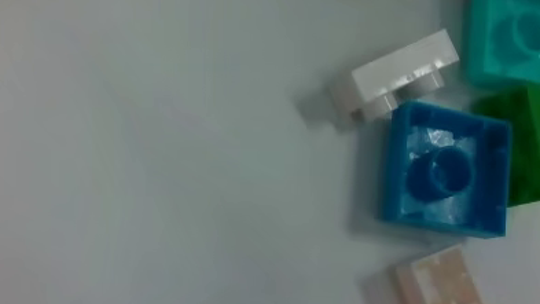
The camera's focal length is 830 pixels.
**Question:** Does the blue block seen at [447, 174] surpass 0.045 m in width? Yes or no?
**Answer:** No

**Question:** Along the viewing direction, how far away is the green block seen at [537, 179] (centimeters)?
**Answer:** 22.4 cm

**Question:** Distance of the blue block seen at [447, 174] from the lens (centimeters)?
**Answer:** 22.3 cm

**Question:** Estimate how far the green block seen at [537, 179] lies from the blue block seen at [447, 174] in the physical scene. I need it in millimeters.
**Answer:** 24 mm

